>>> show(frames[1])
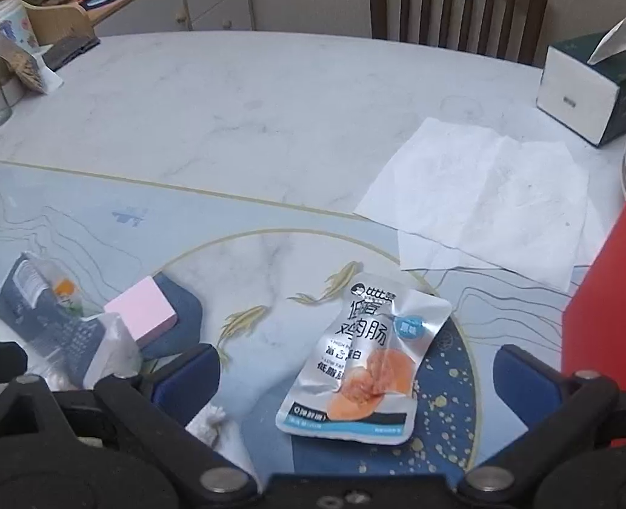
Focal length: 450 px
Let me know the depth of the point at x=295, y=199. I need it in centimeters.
34.9 cm

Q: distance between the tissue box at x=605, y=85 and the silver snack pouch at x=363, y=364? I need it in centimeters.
31.7 cm

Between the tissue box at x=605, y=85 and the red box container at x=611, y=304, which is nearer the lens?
the red box container

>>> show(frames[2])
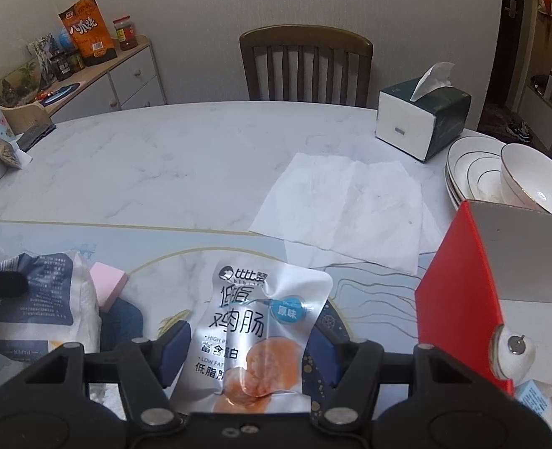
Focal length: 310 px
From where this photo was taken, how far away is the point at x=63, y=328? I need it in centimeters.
17.6 cm

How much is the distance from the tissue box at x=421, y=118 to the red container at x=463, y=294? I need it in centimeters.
25.9 cm

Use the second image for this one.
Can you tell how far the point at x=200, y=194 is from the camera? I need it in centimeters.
34.8 cm

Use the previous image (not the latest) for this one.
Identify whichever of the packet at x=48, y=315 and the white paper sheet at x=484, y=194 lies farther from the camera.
the white paper sheet

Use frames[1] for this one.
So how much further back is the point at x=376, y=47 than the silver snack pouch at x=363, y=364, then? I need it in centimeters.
26.6 cm

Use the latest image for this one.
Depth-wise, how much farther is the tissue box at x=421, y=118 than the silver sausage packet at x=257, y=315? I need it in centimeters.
20.4 cm

